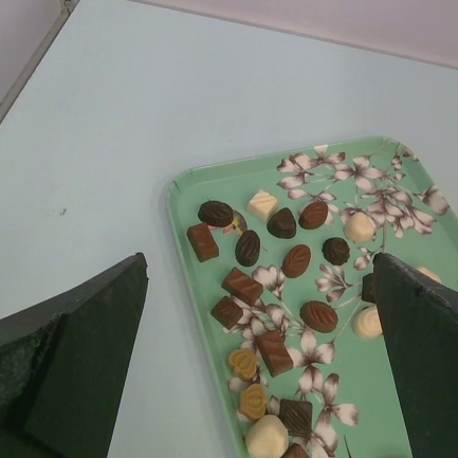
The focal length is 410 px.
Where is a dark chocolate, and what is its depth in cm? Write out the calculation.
Pixel: (200, 237)
Opposite edges: (195, 225), (210, 258)
Size in pixels = sqrt((210 - 195)^2 + (258 - 225)^2) = 36 px
True size ≈ 3.6 cm
Depth = focal length * true size / size in pixels = 410 * 3.6 / 36 = 41.0 cm
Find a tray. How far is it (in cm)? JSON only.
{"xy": [343, 374], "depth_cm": 36.1}
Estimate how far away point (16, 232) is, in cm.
38.6
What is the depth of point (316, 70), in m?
0.60
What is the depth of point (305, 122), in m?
0.53
